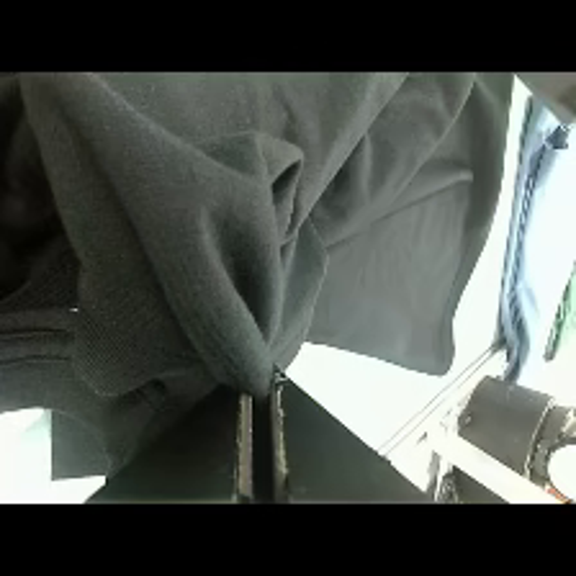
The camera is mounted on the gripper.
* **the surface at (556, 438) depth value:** 58.5cm
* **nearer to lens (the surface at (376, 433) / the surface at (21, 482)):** The surface at (21, 482)
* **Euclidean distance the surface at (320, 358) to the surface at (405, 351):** 11.1cm
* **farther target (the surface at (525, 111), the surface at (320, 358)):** The surface at (525, 111)
